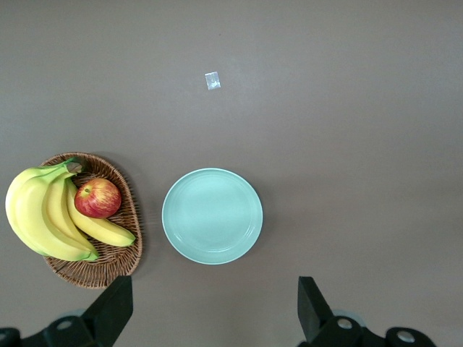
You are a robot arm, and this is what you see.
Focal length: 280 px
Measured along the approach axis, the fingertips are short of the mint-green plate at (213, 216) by 406mm.
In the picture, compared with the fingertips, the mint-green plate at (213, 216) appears higher.
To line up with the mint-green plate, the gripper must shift left.
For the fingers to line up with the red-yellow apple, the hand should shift 232mm left.
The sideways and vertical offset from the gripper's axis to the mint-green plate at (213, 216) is 33mm left and 55mm down.
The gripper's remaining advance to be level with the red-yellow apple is 335mm.
